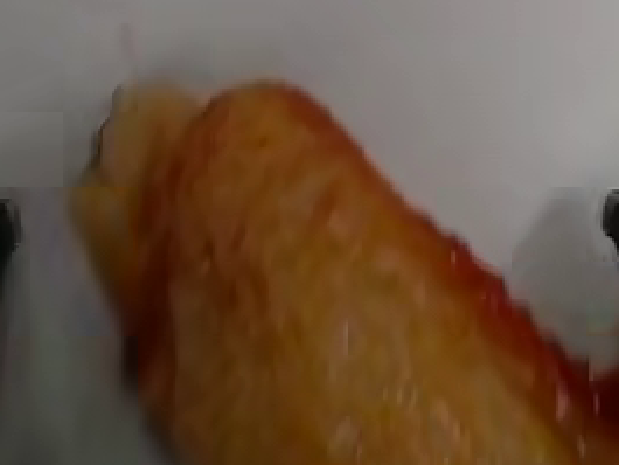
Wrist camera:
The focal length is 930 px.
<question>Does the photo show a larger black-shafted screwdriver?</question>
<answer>no</answer>
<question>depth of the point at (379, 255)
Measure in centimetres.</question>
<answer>8.6 centimetres</answer>
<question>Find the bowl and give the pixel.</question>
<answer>bowl not found</answer>
